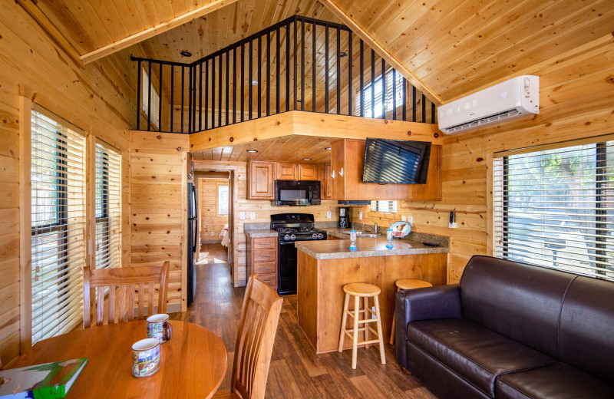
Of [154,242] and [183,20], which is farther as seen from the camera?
[154,242]

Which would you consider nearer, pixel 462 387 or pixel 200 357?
pixel 200 357

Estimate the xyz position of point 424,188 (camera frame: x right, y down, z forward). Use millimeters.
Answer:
(1363, -130, 3408)

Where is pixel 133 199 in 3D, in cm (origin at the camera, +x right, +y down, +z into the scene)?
(-214, 0, 360)

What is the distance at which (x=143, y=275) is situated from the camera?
1.90m

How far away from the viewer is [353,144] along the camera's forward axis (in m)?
3.14

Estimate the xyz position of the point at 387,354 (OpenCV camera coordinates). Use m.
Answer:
(0.77, 1.49, 2.81)

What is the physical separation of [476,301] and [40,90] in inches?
133

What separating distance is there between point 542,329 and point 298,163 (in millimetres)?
3901

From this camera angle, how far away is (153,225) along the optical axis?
3672 mm

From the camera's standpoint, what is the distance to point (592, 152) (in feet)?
6.79

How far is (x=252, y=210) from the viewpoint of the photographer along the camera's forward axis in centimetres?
522

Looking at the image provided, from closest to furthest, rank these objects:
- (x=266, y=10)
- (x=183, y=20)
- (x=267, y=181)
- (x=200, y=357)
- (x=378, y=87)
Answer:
(x=200, y=357) → (x=183, y=20) → (x=266, y=10) → (x=378, y=87) → (x=267, y=181)

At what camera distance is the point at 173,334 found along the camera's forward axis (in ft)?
4.81

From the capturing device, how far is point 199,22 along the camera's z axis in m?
3.25

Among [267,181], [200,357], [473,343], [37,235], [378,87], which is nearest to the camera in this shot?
[200,357]

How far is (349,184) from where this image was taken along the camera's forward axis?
3.18 meters

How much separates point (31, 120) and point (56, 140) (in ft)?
1.04

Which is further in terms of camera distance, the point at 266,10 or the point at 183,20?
the point at 266,10

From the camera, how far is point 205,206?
9.33 meters

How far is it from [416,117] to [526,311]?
2438mm

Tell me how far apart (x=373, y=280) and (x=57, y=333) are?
258 centimetres

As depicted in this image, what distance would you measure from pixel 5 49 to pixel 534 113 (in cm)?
339
